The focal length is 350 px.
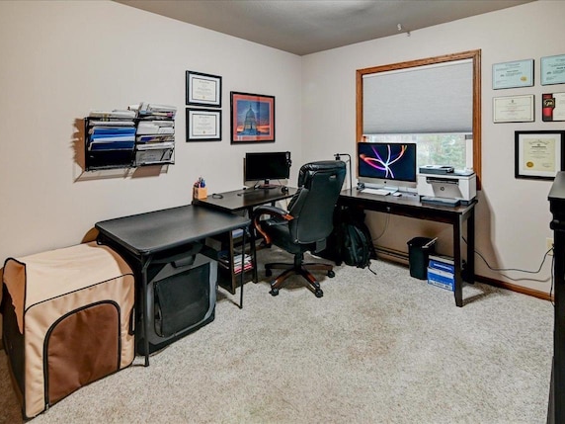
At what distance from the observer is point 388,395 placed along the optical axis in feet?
5.93

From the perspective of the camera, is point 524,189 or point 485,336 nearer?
point 485,336

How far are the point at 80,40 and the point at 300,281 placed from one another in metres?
2.51

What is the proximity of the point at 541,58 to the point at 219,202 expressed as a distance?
2780 millimetres

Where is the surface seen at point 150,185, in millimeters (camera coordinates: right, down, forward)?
(-1100, -223, 2978)

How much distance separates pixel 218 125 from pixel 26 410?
256 centimetres

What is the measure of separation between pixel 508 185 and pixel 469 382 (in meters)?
1.74

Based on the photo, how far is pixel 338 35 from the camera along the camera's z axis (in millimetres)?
3416

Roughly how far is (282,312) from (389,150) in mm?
1922

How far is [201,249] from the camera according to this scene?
7.82ft

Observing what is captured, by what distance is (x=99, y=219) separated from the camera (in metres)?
2.68

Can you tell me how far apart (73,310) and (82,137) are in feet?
4.18

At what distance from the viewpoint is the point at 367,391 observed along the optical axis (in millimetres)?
1841

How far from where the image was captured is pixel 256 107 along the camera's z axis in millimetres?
3804

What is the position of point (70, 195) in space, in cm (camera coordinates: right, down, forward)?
(-149, -12, 252)

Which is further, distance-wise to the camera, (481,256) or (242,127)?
(242,127)

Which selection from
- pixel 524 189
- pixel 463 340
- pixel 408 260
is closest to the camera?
pixel 463 340

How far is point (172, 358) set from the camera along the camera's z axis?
2.16 meters

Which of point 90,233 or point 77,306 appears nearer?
point 77,306

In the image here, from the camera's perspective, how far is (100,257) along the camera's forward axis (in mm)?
2205

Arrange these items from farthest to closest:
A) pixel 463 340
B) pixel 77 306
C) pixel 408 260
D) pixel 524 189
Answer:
pixel 408 260 → pixel 524 189 → pixel 463 340 → pixel 77 306

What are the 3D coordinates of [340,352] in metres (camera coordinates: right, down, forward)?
(0.36, 0.87, 2.18)

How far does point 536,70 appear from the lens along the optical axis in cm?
262
